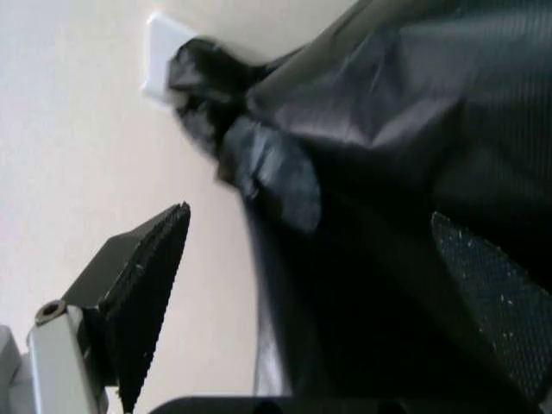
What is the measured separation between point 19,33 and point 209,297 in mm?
205

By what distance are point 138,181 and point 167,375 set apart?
0.219 metres

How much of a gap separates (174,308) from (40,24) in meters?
0.209

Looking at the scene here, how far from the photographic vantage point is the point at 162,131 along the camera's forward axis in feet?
0.685

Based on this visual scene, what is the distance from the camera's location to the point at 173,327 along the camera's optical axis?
311mm

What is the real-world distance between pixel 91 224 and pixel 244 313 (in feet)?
0.525

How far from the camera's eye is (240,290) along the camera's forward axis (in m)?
0.252

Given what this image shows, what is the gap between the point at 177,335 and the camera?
1.036 feet

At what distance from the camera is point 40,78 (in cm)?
20.3

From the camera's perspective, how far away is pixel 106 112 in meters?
0.214

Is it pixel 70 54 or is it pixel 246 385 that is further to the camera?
pixel 246 385

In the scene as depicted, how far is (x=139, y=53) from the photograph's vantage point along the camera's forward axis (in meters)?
0.192

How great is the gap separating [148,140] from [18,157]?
0.111 m

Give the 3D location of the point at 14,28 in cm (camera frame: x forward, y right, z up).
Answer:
(18.8, -17.4, 9.1)

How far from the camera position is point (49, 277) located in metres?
0.273

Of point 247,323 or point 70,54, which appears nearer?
point 70,54

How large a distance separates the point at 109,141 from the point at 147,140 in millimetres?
37

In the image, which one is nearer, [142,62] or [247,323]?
[142,62]

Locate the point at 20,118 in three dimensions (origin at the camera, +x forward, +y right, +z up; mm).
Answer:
(212, -193, 52)

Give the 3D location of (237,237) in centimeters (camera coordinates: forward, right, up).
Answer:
(22.7, -2.8, -1.7)

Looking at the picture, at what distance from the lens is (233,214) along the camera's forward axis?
0.220m
